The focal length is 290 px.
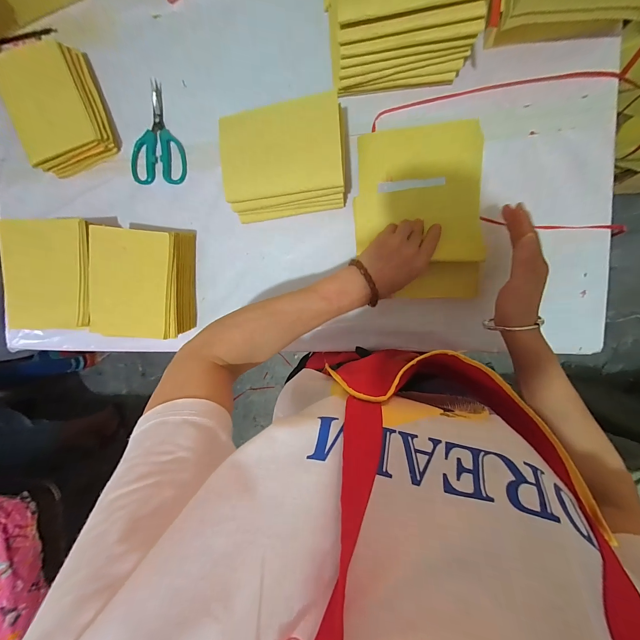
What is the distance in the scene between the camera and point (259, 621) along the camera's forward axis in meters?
0.125

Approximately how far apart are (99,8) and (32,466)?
1587mm

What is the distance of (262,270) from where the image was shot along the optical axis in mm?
467

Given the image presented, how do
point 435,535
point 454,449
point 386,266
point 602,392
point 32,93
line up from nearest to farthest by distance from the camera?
1. point 435,535
2. point 454,449
3. point 386,266
4. point 32,93
5. point 602,392

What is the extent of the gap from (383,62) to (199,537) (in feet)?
1.670

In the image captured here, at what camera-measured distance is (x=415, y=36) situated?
33.9 cm

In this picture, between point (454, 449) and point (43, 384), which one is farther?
point (43, 384)

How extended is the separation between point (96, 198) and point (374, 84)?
0.485m

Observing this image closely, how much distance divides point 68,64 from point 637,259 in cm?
190.0

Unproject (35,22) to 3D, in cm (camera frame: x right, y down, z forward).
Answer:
(-48.9, -51.2, 49.2)

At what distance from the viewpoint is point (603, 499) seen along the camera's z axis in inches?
10.18

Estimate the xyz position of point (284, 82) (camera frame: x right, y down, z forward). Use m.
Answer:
(-0.064, -0.422, 0.507)

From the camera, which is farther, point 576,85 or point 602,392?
point 602,392

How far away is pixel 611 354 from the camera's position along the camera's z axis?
1.183m

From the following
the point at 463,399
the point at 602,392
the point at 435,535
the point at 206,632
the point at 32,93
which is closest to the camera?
the point at 206,632

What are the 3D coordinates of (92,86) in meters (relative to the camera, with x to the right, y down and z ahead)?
(-0.373, -0.384, 0.470)

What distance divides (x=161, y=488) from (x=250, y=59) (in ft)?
2.061

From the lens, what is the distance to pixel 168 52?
1.507 feet

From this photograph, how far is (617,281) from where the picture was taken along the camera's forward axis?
4.137 ft

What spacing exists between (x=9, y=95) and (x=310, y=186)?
0.475 meters

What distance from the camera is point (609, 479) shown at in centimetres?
26.3

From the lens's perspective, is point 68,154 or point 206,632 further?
point 68,154

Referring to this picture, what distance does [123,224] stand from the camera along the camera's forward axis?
50.1 centimetres
